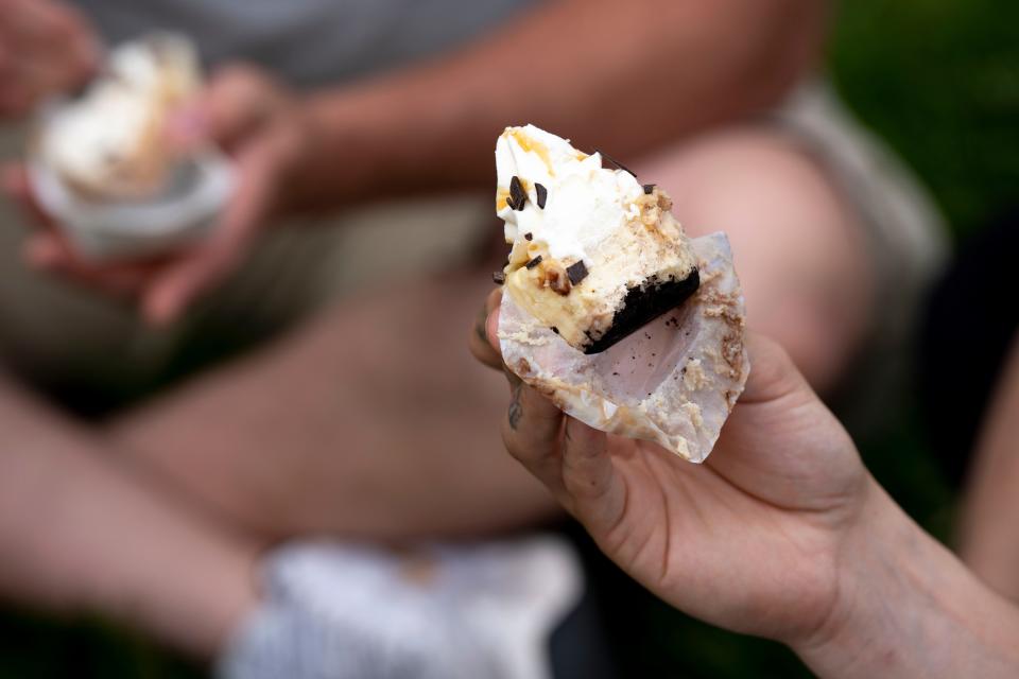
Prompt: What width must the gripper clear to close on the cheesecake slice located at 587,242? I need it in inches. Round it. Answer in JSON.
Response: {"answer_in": 2}

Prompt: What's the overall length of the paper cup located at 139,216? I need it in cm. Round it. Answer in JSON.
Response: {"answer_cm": 8}

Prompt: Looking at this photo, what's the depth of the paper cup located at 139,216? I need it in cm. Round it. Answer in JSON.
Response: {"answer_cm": 74}

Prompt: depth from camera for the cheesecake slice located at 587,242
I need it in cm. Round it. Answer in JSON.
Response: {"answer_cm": 50}

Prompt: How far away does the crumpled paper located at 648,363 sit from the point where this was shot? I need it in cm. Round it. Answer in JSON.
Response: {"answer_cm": 51}

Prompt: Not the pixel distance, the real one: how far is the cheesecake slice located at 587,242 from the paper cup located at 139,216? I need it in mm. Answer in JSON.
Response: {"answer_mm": 309}

